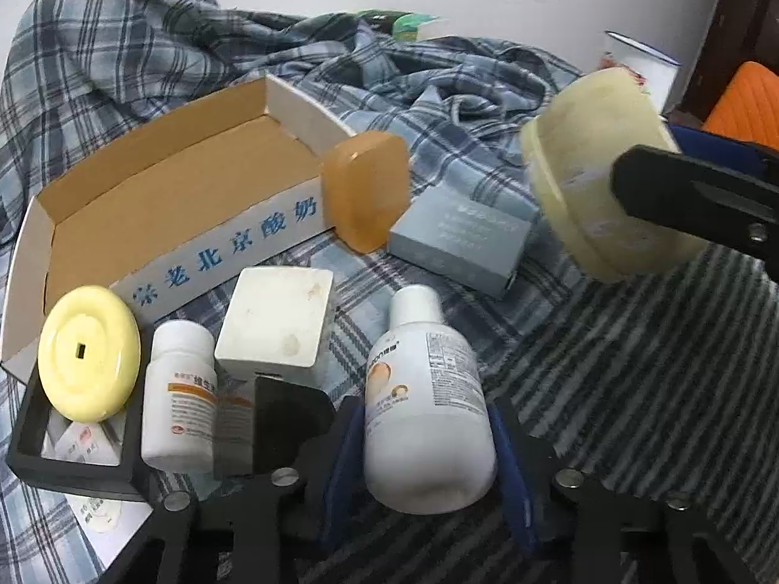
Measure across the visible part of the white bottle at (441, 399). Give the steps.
Real size ≈ 3.5 cm
Edges: (366, 399), (483, 399)
Size in the image = 483 - 366 = 117 px
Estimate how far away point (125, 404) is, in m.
0.11
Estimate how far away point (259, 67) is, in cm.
29.5
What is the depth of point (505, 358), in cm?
15.2
